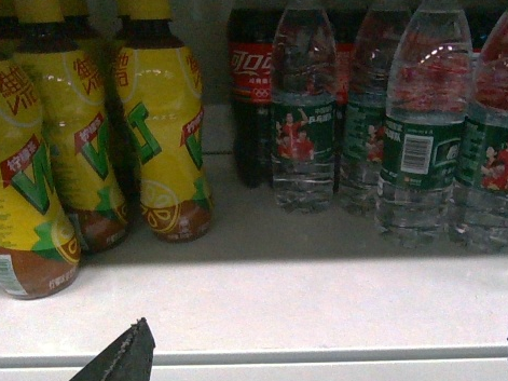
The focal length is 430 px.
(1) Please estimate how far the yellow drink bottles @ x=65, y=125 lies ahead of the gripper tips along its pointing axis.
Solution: Roughly 0.248 m.
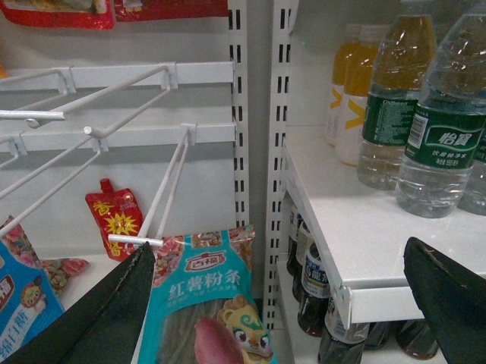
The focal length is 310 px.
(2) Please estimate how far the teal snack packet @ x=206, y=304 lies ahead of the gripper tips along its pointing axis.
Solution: Roughly 0.243 m.
